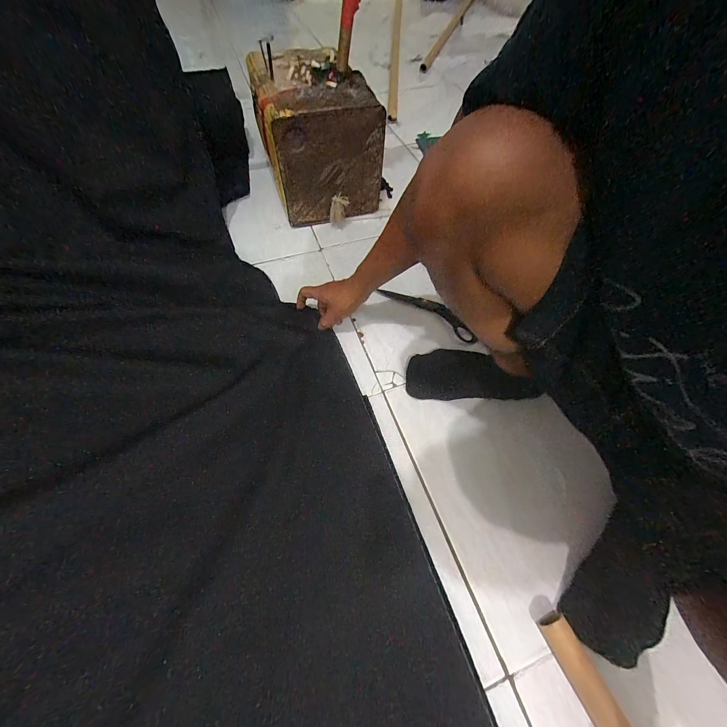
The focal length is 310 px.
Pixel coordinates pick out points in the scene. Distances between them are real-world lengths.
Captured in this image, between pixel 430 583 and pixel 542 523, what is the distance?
0.616 ft

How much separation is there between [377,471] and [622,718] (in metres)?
0.385

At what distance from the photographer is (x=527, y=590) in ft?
1.374

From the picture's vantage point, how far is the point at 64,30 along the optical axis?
447 mm

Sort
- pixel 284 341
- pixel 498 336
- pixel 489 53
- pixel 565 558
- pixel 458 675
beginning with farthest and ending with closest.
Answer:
pixel 489 53, pixel 284 341, pixel 565 558, pixel 458 675, pixel 498 336

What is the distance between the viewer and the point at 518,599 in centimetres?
41.1

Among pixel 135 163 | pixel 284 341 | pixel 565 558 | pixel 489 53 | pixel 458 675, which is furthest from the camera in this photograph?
pixel 489 53

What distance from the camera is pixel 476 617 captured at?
41.0 cm

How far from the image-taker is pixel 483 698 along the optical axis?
1.187ft

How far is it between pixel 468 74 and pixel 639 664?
212.9 centimetres

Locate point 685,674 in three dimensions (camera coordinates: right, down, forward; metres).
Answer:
(0.378, 0.364, 0.366)

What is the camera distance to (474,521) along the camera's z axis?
1.503 feet

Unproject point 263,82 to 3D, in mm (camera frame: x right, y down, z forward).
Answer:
(-207, -581, 644)

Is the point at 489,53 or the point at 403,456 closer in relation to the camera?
the point at 403,456

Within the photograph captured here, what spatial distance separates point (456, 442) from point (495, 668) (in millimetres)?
277

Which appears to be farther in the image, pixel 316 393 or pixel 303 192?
pixel 303 192

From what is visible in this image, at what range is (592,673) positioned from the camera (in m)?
0.375

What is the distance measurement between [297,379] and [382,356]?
0.539 feet

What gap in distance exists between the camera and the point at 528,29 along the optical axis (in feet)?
0.718

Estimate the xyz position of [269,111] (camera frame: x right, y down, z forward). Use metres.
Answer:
(-0.176, -0.471, 0.584)

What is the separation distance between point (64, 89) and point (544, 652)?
109.4 cm

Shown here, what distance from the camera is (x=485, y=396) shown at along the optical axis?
541mm

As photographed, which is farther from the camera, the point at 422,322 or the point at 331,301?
the point at 422,322
